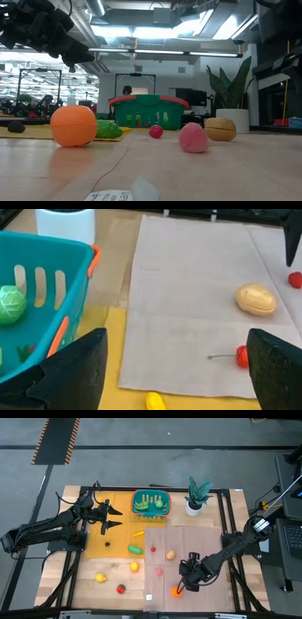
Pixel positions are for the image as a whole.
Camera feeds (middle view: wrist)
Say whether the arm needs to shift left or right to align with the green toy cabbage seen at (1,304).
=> Left.
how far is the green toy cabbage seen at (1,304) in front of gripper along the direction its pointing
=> 21.8 cm.
